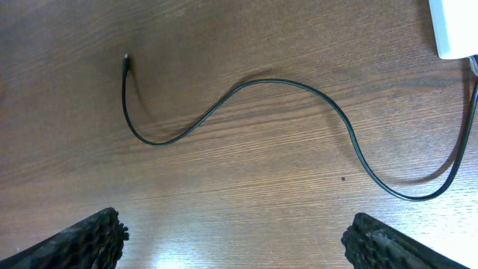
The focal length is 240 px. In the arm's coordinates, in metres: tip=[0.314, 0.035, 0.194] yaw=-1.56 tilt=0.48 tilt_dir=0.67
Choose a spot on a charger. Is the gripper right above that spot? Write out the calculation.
Charger: at (261, 81)
Where the gripper would land: (289, 154)
Error right in the picture ≈ -0.034 m
Error up in the picture ≈ 0.087 m
Picture right, in the arm's axes = (cos(yaw), sin(yaw)) = (cos(-1.56), sin(-1.56)) = (0.011, -1.000)
Picture up, in the arm's axes = (-sin(yaw), cos(yaw)) = (1.000, 0.011)
Move = error right × picture right + error up × picture up = -0.034 × (0.011, -1.000) + 0.087 × (1.000, 0.011) = (0.087, 0.035) m
New position = tip + move = (0.314, 0.035) + (0.087, 0.035) = (0.401, 0.070) m
Distance to move = √(0.087² + 0.035²) = 0.094 m
Lined up (within 0.02 m)? 0.094 ≥ 0.02, so no
